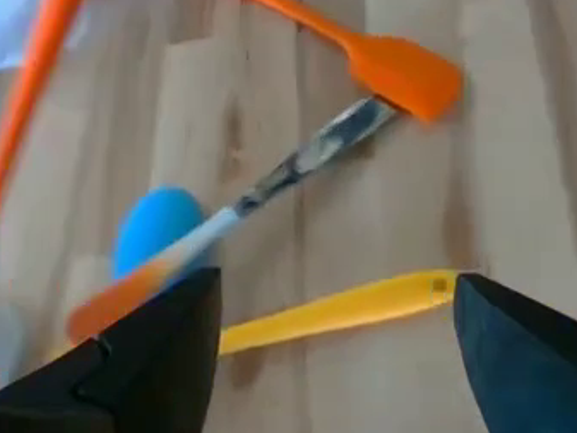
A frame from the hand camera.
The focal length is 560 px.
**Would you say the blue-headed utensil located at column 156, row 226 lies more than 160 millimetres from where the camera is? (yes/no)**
yes

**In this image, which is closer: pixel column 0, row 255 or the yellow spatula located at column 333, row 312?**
the yellow spatula located at column 333, row 312

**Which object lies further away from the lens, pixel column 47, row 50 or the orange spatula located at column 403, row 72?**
the orange spatula located at column 403, row 72

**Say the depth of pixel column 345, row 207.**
about 286 millimetres

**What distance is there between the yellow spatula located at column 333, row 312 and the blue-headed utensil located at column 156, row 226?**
about 107 millimetres

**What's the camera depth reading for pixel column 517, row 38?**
about 294 millimetres

